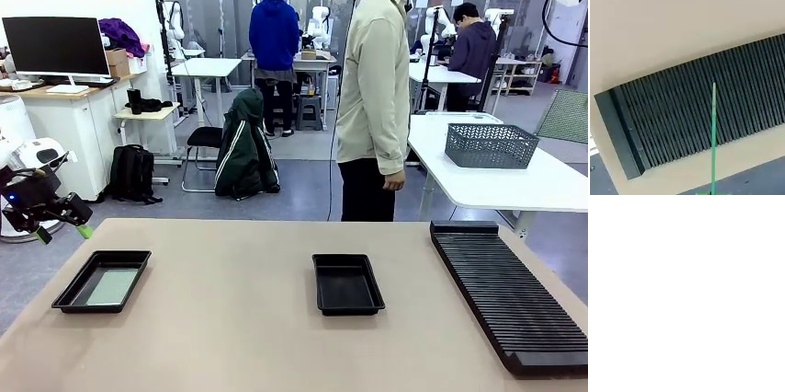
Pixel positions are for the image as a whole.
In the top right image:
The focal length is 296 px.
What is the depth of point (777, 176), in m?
1.66
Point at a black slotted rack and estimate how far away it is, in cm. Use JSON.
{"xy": [773, 90], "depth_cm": 58.4}
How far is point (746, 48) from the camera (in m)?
0.56
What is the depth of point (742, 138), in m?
0.60
